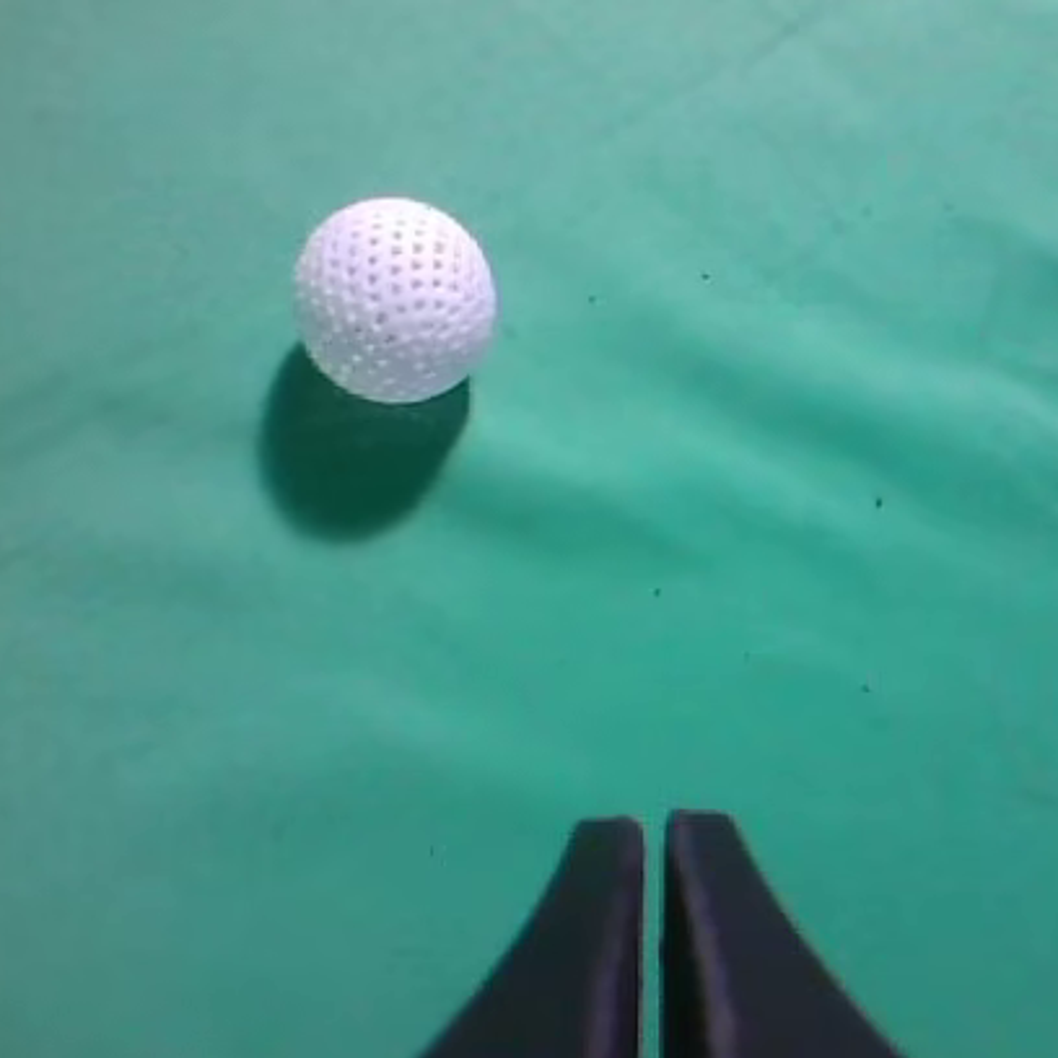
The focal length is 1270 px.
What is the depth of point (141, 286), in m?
0.278
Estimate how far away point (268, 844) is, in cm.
25.4
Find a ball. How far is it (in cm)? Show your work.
Position in the image: (392, 283)
Opposite edges: (396, 198), (396, 403)
Apparent size = 403 - 198 = 205 px
Actual size ≈ 4.0 cm
Distance = focal length * actual size / apparent size = 1270 * 4.0 / 205 = 24.8 cm
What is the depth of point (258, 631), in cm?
26.3
